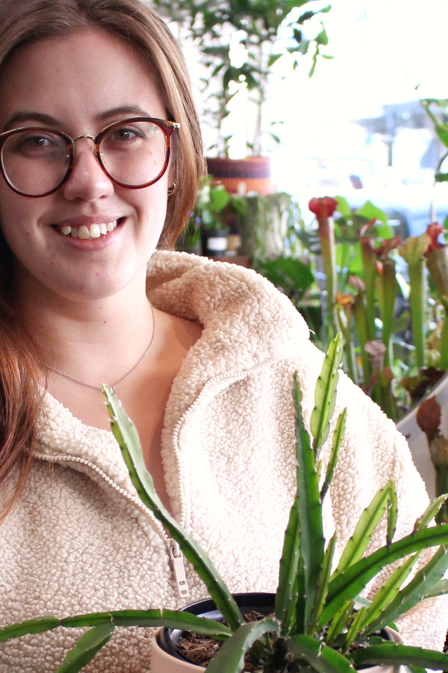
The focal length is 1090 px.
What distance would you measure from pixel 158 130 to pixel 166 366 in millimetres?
226

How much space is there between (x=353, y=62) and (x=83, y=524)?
1.20m

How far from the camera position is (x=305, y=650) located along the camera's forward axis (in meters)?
0.57

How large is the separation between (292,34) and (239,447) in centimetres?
102

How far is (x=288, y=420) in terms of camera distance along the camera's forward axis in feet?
3.39

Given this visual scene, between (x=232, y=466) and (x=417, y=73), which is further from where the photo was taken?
(x=417, y=73)

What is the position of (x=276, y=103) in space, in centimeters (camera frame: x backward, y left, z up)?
(-182, -8, 37)

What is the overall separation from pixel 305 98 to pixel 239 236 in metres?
0.25

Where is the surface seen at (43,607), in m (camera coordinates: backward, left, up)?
(-0.85, 0.15, -0.22)

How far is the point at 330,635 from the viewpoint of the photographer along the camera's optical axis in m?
0.63

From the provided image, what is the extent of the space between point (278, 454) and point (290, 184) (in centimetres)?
89

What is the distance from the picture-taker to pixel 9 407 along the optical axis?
89cm

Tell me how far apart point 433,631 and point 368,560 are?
43cm

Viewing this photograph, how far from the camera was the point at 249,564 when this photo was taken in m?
0.92

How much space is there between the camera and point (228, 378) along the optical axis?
99 centimetres

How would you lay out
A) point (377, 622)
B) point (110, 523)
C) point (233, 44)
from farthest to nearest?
point (233, 44) > point (110, 523) > point (377, 622)

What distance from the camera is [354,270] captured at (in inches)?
73.0

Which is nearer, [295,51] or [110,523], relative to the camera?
[110,523]

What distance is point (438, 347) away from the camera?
1.88 meters

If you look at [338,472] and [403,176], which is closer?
[338,472]

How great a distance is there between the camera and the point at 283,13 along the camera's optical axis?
5.98ft

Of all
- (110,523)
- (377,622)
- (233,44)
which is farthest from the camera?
(233,44)

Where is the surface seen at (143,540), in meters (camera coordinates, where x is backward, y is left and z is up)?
(-0.90, 0.07, -0.17)
